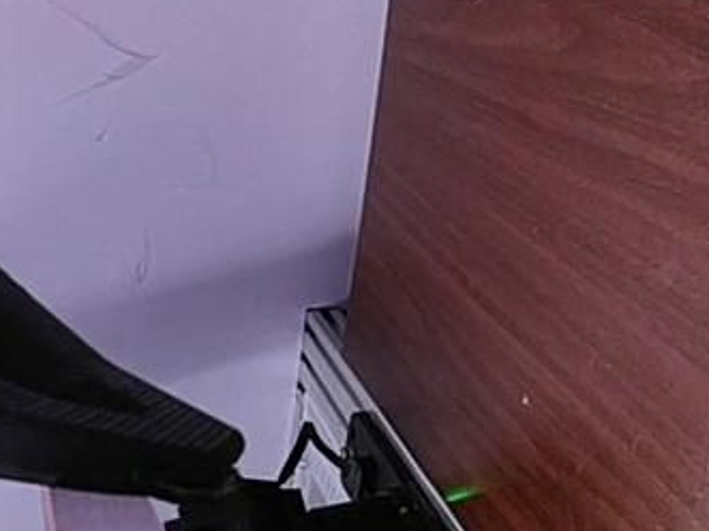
Camera-wise, pixel (703, 24) or pixel (487, 163), which is closer?
pixel (703, 24)
Camera distance of pixel (489, 469)? (in cm)
37.3
Work out which of pixel (240, 298) and pixel (549, 43) is closer to the camera.
pixel (549, 43)
